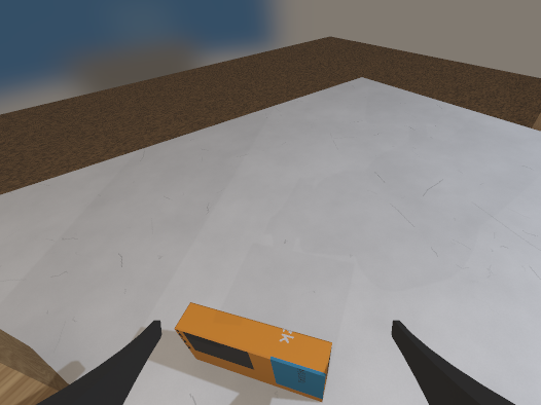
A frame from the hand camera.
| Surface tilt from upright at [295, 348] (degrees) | 90 |
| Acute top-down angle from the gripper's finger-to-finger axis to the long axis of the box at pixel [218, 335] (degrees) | 18 |
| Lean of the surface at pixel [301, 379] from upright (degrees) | 0 |
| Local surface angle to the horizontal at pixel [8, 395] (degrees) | 90 |
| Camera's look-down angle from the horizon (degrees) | 39 |
